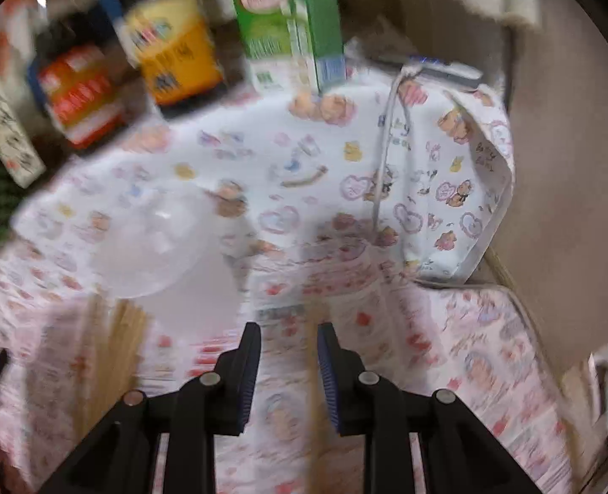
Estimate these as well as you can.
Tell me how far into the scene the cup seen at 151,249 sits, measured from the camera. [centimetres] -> about 17.4 cm
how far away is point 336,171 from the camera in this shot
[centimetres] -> about 20.2 cm
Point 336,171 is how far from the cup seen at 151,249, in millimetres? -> about 158 mm
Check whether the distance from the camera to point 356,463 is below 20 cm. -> yes
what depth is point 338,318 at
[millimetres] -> about 201 mm
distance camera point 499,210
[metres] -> about 0.207 m
